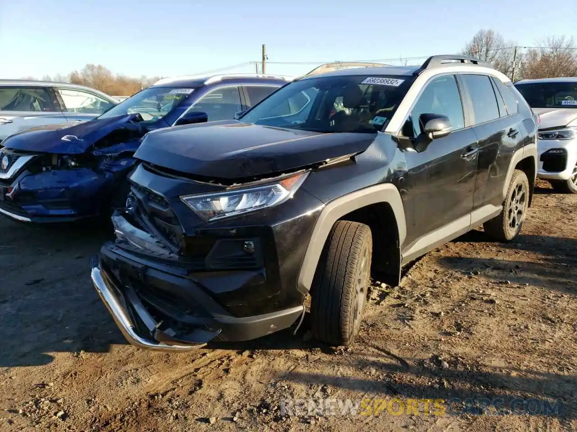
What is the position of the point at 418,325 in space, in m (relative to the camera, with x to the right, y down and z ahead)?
(0.90, 0.76, 3.20)

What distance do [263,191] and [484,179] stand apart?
2.51m

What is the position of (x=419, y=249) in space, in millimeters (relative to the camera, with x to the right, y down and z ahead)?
(959, 245, 3363)

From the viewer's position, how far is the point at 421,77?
3.49 metres

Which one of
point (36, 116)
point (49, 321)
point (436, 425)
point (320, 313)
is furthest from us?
point (36, 116)

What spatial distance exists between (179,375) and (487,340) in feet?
6.43

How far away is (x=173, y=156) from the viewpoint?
103 inches

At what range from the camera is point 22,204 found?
4.41 metres

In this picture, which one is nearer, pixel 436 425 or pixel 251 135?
pixel 436 425

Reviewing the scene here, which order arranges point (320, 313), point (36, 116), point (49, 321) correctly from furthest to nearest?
point (36, 116) > point (49, 321) > point (320, 313)

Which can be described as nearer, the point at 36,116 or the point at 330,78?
the point at 330,78

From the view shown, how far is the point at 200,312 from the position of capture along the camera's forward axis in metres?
2.36

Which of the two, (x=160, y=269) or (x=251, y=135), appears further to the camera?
(x=251, y=135)

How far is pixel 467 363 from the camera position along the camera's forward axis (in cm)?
273

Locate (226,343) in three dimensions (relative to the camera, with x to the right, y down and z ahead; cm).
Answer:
(-41, 84, 302)

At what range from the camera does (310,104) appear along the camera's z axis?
389 cm

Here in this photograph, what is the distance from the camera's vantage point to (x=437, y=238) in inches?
140

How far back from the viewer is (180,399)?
8.08 feet

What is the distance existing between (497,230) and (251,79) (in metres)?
3.55

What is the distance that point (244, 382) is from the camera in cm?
260

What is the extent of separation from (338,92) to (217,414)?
260 cm

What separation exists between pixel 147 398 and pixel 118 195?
8.22 feet

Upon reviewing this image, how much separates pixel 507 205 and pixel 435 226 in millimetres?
1607
